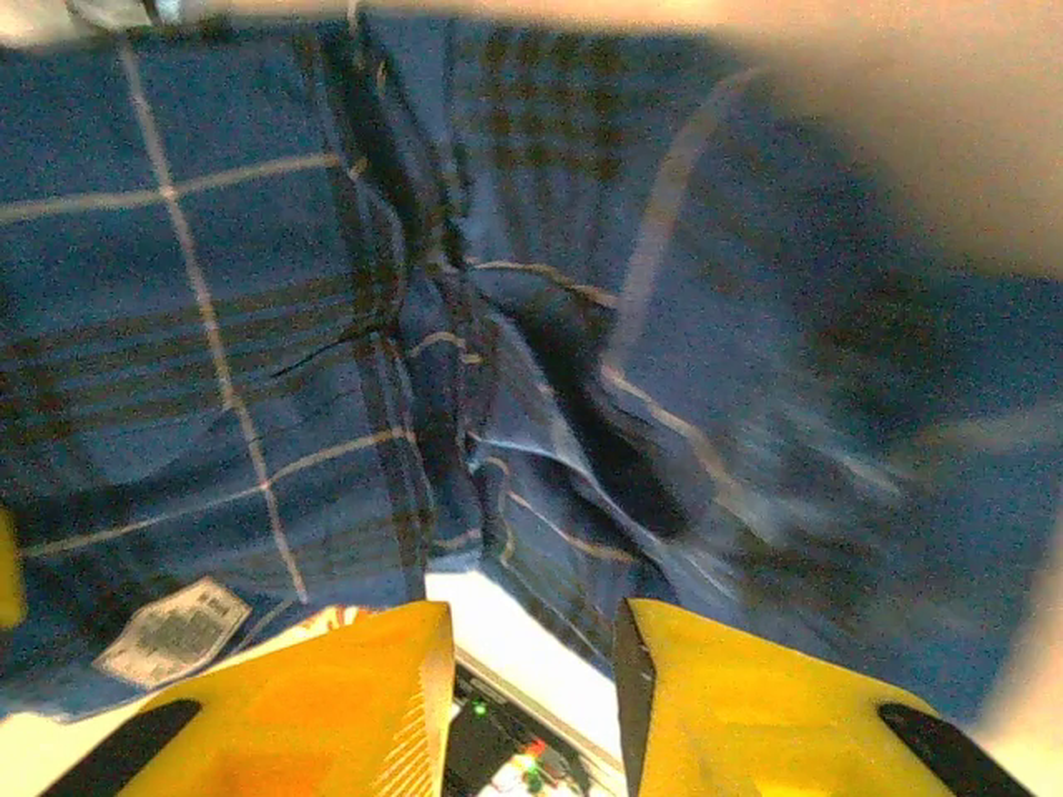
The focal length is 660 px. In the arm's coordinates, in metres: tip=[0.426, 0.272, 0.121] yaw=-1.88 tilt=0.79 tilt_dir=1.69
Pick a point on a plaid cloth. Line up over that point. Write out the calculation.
Plaid cloth: pixel (374, 303)
Going straight down, the gripper lands at: (808, 350)
Error right in the image ~ -0.139 m
Error up in the image ~ -0.044 m (as if seen from straight overhead; perspective puts the point's pixel above the landing spot)
Image right, in the arm's axes = (cos(yaw), sin(yaw)) = (cos(-1.88), sin(-1.88)) = (-0.304, -0.953)
Image up, in the arm's axes = (-sin(yaw), cos(yaw)) = (0.953, -0.304)
Move = error right * image right + error up * image up = -0.139 * (-0.304, -0.953) + (-0.044) * (0.953, -0.304) = (0.000, 0.146) m
New position = tip + move = (0.426, 0.272) + (0.000, 0.146) = (0.426, 0.418) m
Distance to move = sqrt(0.000**2 + 0.146**2) = 0.146 m
Lined up before moving (within 0.02 m)? 0.146 >= 0.02, so no
